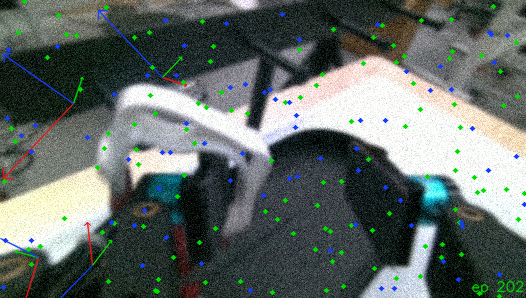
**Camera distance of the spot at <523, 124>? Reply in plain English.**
Roughly 160.4 cm from the viewpoint.

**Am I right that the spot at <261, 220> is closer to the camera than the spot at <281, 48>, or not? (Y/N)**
N

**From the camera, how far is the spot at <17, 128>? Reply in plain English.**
Looks like 112.0 cm.

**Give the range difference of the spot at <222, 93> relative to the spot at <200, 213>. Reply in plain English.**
The spot at <222, 93> sits 146.0 cm further back.

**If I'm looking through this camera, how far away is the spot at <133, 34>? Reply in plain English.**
Roughly 9.2 cm.

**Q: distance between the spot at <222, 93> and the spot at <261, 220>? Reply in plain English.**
The distance is about 134.5 cm.

